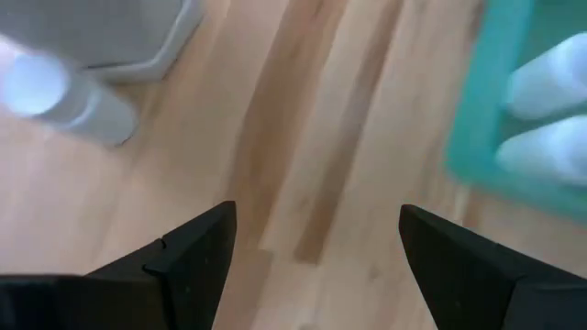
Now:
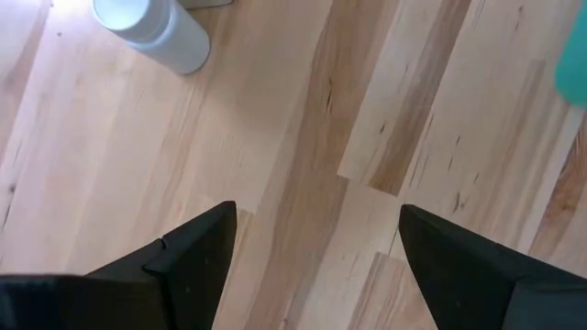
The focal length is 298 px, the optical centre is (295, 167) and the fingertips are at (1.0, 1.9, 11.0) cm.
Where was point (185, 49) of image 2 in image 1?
[109, 125]
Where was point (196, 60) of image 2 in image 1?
[123, 133]
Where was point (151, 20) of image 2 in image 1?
[69, 104]
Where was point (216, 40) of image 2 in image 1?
[145, 114]
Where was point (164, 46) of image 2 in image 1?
[85, 124]
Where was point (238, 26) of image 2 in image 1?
[167, 100]
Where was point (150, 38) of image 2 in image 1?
[70, 119]
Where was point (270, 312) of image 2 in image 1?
out of view
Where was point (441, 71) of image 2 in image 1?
[358, 140]
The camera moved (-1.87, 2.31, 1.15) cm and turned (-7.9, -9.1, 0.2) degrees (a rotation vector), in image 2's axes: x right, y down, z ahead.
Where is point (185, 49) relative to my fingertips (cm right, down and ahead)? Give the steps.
Match in image 1: (109, 125)
Lens distortion: small
Corrected for the turn = (109, 125) rotated by (7.9, 9.1, -0.2) degrees = (165, 88)
Parallax in y = 88 − 49 = 39 px
Pixels from centre = 88 − 167 = -79 px
Depth = (focal length × move down − pixels from centre × move ahead) / parallax = (298 × 2.31 − (-79) × 1.15) / 39 = (688.38 − (-90.85)) / 39 = 779.23 / 39 = 20.0 cm
Right of the camera = (x − centre x) × depth / focal length = (185 − 295) × 20.0 / 298 = -7.4 cm
Down from the camera = (y − centre y) × depth / focal length = (49 − 167) × 20.0 / 298 = -7.9 cm
From the fingertips = (right, down, depth) − fingertips = (-7.4, -7.9, 20.0) − (1.0, 1.9, 11.0) = (-8.4, -9.8, 9.0) cm
Would the fingertips close on that exact spot? no
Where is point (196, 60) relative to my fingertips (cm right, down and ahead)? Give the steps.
Match in image 1: (123, 133)
Lens distortion: small
Corrected for the turn = (123, 133) rotated by (7.9, 9.1, -0.2) degrees = (178, 95)
Parallax in y = 95 − 60 = 35 px
Pixels from centre = 95 − 167 = -72 px
Depth = (focal length × move down − pixels from centre × move ahead) / parallax = (298 × 2.31 − (-72) × 1.15) / 35 = (688.38 − (-82.8)) / 35 = 771.18 / 35 = 22.0 cm
Right of the camera = (x − centre x) × depth / focal length = (196 − 295) × 22.0 / 298 = -7.3 cm
Down from the camera = (y − centre y) × depth / focal length = (60 − 167) × 22.0 / 298 = -7.9 cm
From the fingertips = (right, down, depth) − fingertips = (-7.3, -7.9, 22.0) − (1.0, 1.9, 11.0) = (-8.3, -9.8, 11.0) cm
Would the fingertips close on that exact spot? no
